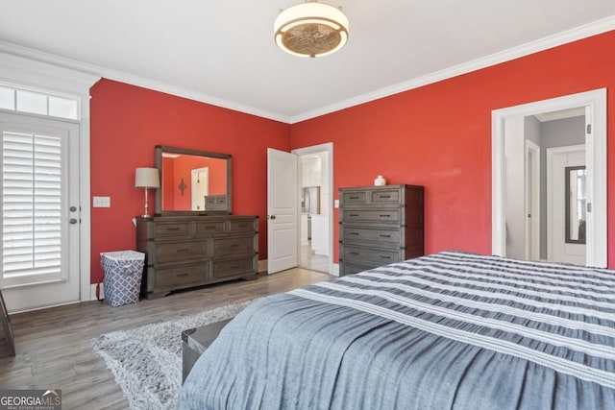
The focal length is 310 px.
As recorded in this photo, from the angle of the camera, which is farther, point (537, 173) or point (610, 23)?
point (537, 173)

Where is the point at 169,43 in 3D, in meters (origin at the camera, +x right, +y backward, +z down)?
(-1.31, -2.99, -1.53)

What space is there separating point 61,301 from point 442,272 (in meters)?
3.75

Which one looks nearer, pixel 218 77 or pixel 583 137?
pixel 218 77

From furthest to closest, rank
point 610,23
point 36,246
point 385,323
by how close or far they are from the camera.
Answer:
point 36,246
point 610,23
point 385,323

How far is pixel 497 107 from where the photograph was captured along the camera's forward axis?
331 cm

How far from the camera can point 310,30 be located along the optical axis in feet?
7.12

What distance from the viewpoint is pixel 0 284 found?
9.77 ft

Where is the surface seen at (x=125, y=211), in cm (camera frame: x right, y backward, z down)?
(-219, -378, 8)

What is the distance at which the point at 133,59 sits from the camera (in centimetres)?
330

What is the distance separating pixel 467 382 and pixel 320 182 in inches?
319

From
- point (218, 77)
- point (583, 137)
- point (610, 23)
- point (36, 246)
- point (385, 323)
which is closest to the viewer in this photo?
point (385, 323)

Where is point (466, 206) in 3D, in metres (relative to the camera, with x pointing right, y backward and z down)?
(1.79, -3.55, 0.02)

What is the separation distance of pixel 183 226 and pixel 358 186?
234cm

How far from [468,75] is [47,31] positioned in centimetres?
415

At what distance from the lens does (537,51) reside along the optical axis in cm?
305

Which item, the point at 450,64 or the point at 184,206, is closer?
the point at 450,64

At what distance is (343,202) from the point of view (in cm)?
415

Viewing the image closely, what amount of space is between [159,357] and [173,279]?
168 cm

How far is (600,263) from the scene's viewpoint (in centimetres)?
274

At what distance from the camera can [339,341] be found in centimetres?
83

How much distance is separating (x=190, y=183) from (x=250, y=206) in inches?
41.1

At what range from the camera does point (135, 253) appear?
3.59 m
